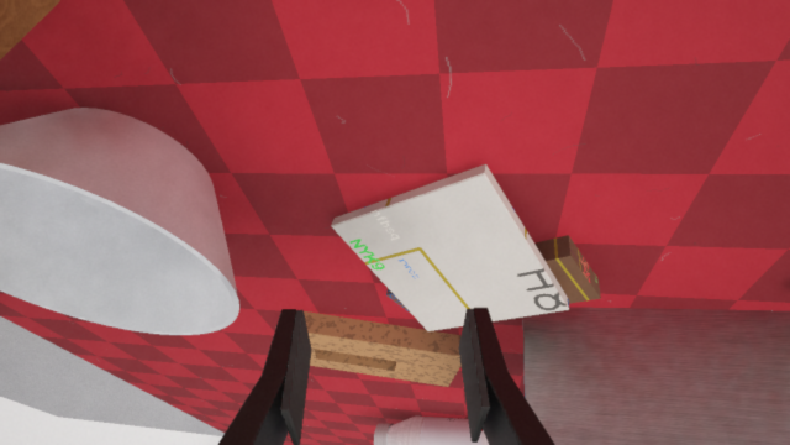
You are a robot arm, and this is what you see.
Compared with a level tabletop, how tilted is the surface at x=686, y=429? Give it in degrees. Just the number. 90
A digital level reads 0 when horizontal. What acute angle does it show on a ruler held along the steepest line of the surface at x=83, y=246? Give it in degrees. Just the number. 61
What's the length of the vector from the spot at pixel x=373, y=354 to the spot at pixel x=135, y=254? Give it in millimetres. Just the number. 148
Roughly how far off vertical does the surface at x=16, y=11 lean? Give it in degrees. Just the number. 0
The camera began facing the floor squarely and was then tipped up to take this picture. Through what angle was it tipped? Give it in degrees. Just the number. 55
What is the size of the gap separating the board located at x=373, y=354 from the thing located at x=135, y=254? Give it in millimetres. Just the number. 79
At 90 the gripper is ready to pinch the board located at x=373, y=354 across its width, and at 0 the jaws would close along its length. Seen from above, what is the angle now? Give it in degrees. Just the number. 3
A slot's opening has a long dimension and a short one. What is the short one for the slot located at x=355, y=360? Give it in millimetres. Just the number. 20
